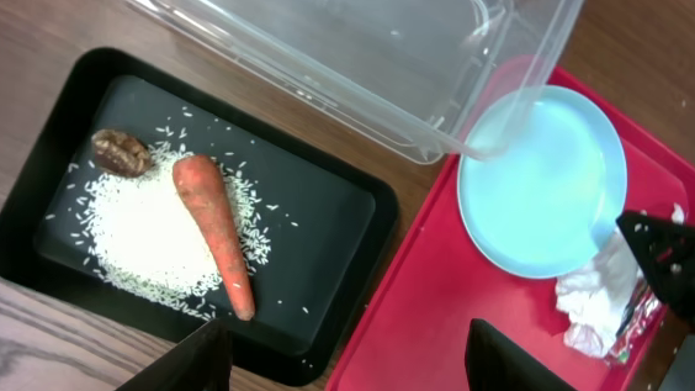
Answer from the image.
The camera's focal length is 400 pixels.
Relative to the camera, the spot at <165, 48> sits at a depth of 13.2 inches.
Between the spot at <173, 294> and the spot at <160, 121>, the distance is 5.7 inches.
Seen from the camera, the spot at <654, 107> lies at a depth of 16.7 inches.
